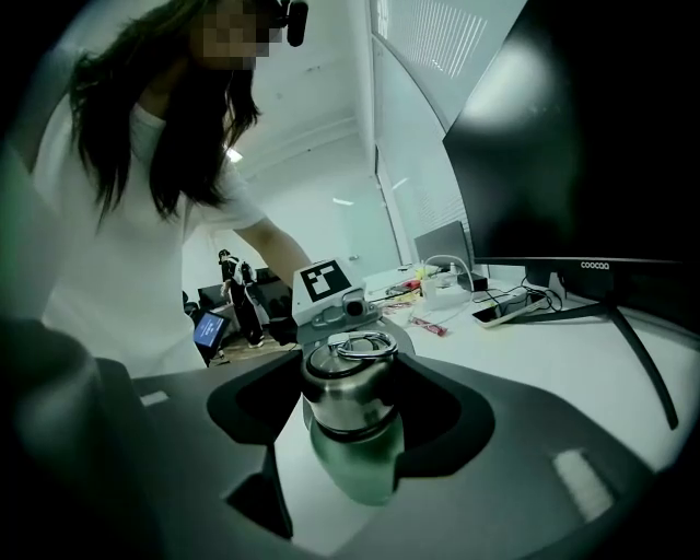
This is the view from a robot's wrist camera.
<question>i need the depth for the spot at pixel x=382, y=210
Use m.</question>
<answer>2.67 metres</answer>
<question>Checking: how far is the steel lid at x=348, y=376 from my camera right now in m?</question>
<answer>0.07 metres</answer>
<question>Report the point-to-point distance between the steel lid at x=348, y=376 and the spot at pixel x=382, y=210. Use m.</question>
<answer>2.88 metres</answer>
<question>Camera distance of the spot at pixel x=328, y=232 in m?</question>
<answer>2.91 metres</answer>
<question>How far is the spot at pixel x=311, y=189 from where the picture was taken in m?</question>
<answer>2.83 metres</answer>
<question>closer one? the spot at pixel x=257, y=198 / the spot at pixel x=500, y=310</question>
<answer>the spot at pixel x=500, y=310</answer>
